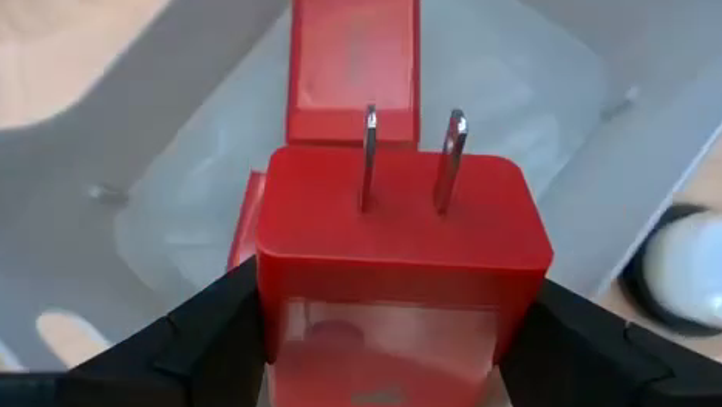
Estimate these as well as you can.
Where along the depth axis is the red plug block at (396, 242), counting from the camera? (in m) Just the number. 0.077
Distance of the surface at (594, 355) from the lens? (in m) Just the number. 0.069
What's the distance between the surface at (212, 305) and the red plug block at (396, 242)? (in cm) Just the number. 3.1
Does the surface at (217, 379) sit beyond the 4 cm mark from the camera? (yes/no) yes
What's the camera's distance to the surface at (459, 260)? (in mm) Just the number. 76
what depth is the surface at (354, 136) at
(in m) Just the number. 0.164
